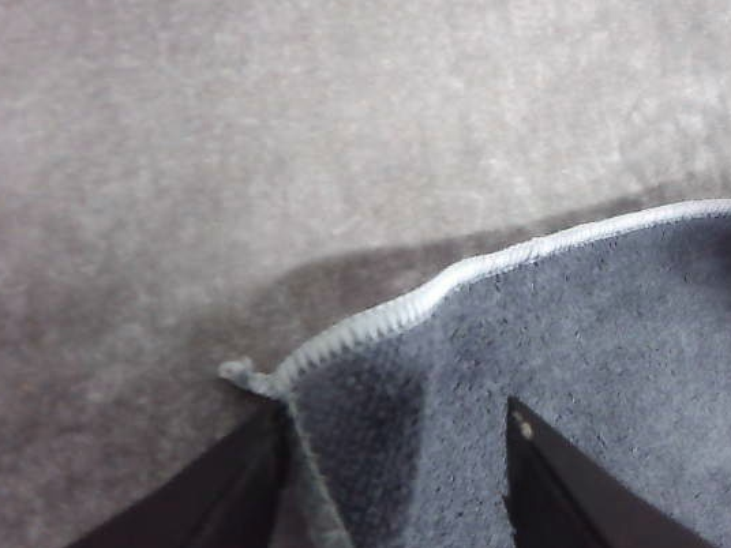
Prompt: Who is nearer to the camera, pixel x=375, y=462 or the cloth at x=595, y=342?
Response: It looks like pixel x=375, y=462 is nearer.

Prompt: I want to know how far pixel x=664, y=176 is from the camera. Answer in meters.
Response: Depth: 0.233 m.

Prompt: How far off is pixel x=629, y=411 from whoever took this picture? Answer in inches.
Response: Approximately 8.0 in.

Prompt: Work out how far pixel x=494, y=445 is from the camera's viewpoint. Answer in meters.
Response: That's 0.165 m.

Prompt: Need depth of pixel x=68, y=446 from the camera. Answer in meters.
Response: 0.110 m.

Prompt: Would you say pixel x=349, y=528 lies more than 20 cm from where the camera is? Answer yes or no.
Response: No

